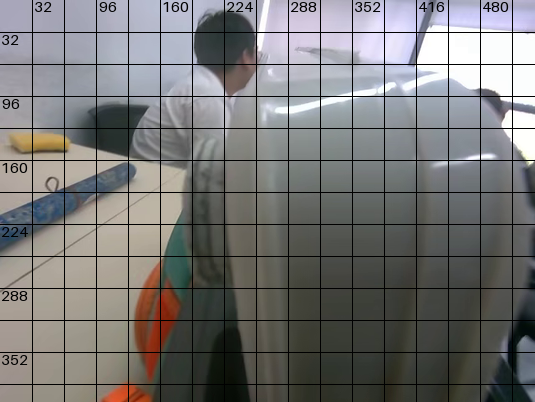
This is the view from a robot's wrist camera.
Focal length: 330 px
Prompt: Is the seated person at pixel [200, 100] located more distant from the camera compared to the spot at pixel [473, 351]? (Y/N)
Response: Y

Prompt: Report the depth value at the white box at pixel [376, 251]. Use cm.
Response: 5.0 centimetres

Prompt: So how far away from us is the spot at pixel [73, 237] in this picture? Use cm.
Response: 41.9 centimetres

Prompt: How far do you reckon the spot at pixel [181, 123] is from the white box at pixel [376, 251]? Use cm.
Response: 89.6 centimetres

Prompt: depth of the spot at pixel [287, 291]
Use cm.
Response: 5.0 centimetres

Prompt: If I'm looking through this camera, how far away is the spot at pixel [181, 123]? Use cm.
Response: 88.3 centimetres

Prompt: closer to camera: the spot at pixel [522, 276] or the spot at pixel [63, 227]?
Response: The spot at pixel [522, 276]

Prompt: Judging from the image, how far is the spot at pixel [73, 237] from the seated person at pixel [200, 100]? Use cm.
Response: 55.9 centimetres

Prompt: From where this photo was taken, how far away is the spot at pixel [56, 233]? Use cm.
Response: 41.9 centimetres

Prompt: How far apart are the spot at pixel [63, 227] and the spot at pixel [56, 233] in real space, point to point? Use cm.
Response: 1.5 centimetres

